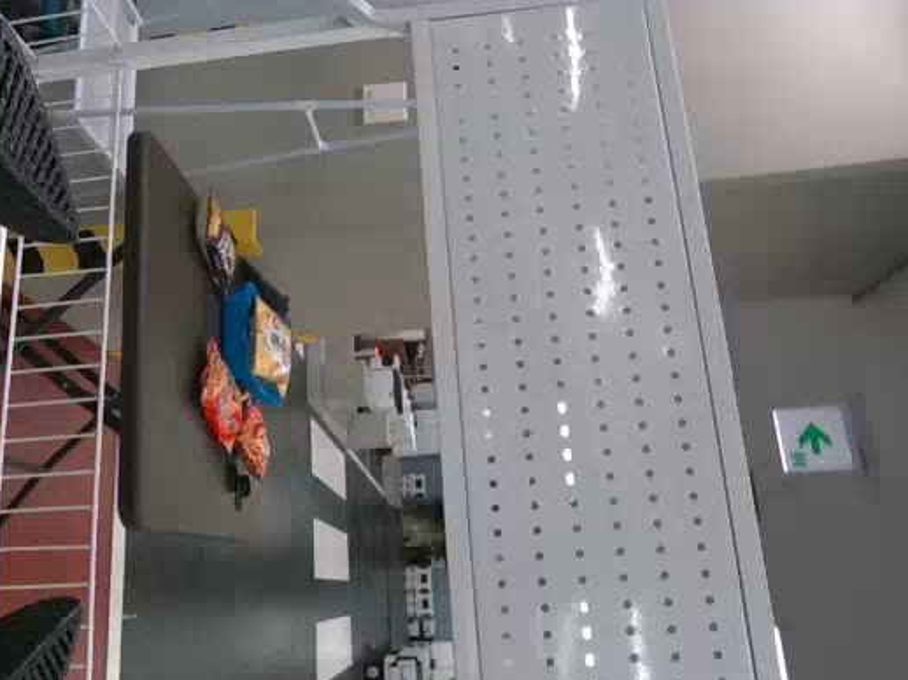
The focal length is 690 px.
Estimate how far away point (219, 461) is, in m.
1.568
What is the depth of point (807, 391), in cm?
229.0
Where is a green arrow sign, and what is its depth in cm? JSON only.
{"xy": [815, 440], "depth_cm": 224.3}
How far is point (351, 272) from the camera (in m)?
2.033
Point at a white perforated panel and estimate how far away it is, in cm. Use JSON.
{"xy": [593, 423], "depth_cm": 44.4}
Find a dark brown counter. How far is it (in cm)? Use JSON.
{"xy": [163, 351], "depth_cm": 132.7}
